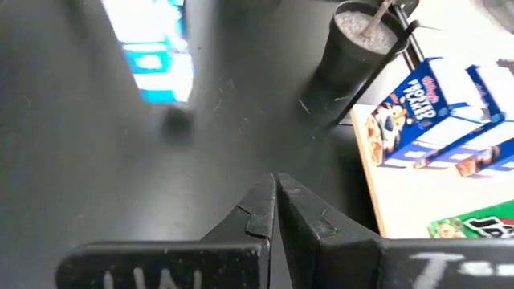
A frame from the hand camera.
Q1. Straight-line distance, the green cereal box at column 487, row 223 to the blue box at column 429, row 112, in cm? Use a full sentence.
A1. The real-world distance between the green cereal box at column 487, row 223 and the blue box at column 429, row 112 is approximately 11.5 cm.

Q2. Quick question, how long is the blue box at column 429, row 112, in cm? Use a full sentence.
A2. The true length of the blue box at column 429, row 112, not its pixel size, is 12.5 cm.

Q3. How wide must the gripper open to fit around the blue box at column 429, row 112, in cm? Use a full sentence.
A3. The span of the blue box at column 429, row 112 from edge to edge is 8.1 cm.

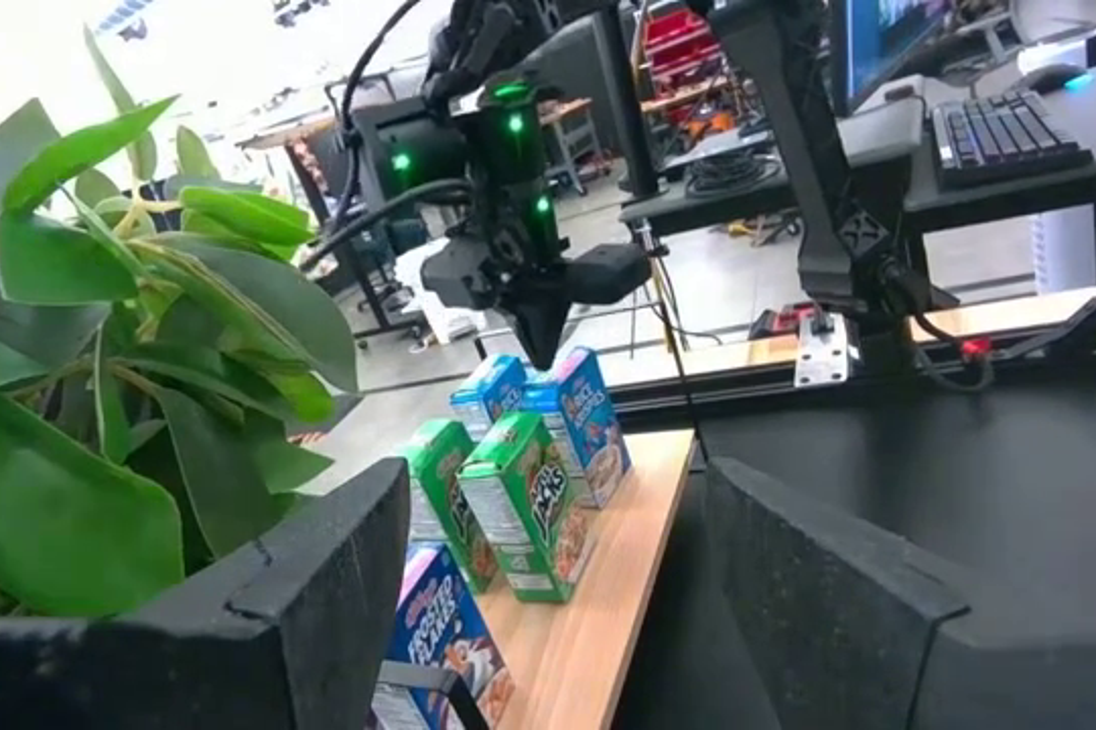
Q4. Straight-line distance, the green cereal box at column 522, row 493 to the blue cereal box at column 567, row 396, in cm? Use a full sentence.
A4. The real-world distance between the green cereal box at column 522, row 493 and the blue cereal box at column 567, row 396 is approximately 11.1 cm.

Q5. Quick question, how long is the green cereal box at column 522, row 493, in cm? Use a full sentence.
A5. The true length of the green cereal box at column 522, row 493, not its pixel size, is 13.1 cm.

